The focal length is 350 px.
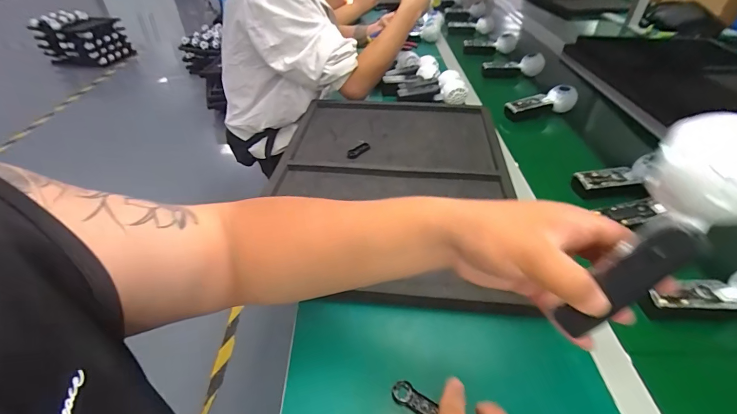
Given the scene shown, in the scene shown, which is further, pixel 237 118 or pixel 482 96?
pixel 482 96

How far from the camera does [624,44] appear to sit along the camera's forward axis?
3.927 ft

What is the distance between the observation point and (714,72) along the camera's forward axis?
94.4 centimetres

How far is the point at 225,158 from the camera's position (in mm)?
2640

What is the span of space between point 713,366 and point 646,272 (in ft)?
1.233

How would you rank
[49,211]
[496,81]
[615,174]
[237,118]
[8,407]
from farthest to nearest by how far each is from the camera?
[496,81] → [237,118] → [615,174] → [49,211] → [8,407]

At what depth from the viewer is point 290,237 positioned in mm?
317

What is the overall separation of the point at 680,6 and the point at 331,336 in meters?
1.842

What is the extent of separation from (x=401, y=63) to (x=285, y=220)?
32.17 inches

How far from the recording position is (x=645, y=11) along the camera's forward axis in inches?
57.48

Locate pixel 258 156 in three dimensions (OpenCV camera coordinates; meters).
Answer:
(-0.333, -0.153, 1.064)

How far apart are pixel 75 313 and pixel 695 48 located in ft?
5.396

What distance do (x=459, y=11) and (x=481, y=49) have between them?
0.530m

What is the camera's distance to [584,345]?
277 mm

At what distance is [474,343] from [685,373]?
301mm

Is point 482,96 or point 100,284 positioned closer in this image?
point 100,284

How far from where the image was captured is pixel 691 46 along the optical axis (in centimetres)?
112.6

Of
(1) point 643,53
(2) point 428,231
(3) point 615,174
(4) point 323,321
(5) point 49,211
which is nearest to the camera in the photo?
(5) point 49,211

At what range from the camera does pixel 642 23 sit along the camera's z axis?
58.12 inches

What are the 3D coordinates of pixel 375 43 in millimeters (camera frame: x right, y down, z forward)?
(16, -405, 867)

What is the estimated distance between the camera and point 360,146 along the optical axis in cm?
73.1

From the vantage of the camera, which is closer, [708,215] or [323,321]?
[708,215]

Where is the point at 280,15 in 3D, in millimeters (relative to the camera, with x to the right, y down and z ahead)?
(-191, -417, 765)
